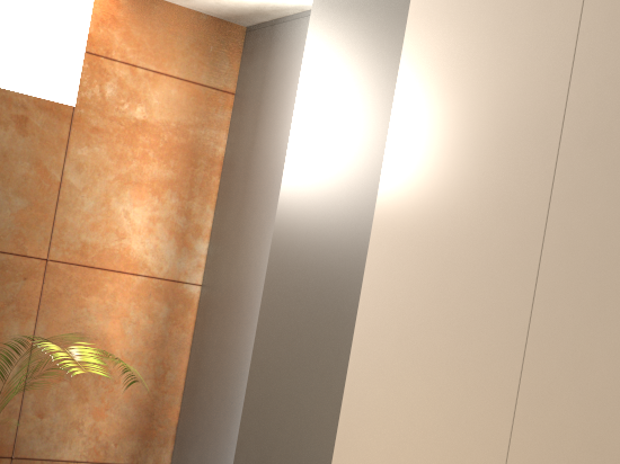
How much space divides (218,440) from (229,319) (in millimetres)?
565

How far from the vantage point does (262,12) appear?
473 centimetres

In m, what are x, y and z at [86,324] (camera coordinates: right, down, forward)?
(-1.05, 0.44, 4.62)

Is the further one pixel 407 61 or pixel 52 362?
pixel 52 362

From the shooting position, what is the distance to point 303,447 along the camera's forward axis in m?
3.88

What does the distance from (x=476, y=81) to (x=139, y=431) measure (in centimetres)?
254

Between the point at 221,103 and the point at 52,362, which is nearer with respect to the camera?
the point at 52,362

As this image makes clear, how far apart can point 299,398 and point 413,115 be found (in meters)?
1.23

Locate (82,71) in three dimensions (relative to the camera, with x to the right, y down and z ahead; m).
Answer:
(-1.04, -0.74, 4.57)

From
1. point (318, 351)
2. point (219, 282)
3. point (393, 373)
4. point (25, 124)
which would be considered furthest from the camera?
point (219, 282)

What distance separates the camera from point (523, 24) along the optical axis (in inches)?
121

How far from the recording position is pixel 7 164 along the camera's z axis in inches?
173

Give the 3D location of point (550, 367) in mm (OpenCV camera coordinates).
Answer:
(653, 370, 2745)

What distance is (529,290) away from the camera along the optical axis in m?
2.86

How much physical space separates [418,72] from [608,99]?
84 cm

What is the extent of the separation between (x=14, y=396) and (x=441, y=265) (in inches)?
88.7

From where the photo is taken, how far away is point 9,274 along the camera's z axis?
174 inches

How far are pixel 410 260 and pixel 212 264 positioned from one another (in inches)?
70.0

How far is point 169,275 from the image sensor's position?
15.9 ft

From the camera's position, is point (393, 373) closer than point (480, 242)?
No

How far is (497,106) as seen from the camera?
310cm

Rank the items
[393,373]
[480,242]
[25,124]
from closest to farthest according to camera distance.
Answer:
[480,242], [393,373], [25,124]

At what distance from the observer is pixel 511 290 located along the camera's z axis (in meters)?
2.92
